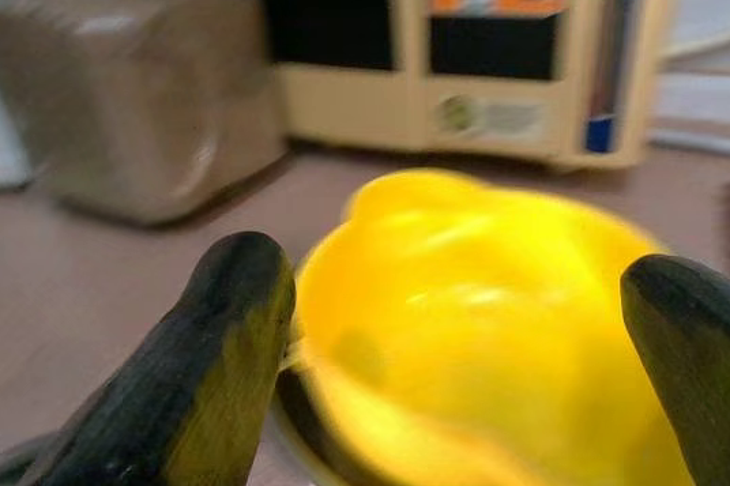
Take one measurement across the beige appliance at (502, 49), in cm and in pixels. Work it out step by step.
Physical size ≈ 20.9 cm
Opposite edges: (274, 49), (658, 49)
Apparent size = 658 - 274 = 384 px
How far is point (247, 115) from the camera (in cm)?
29.6
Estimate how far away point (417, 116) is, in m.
0.31
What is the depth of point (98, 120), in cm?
24.6
